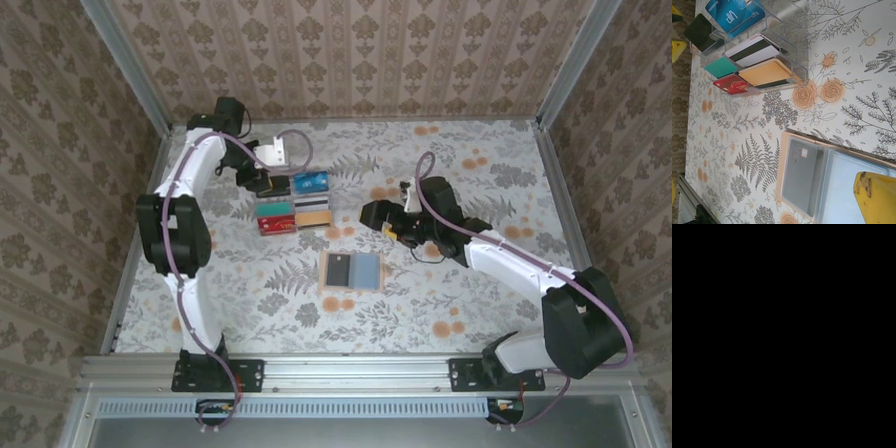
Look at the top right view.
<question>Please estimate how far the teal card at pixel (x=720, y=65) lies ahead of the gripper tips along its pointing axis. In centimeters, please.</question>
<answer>approx. 25.4 centimeters</answer>
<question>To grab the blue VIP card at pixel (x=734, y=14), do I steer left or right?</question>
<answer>left</answer>
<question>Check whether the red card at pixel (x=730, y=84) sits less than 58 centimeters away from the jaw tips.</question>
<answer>yes</answer>
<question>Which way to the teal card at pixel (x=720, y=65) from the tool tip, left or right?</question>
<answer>left</answer>
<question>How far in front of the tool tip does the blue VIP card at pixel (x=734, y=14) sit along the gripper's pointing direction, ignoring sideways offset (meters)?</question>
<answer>approx. 0.197 meters</answer>
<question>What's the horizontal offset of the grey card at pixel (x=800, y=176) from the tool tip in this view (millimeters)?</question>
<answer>51 millimeters right</answer>
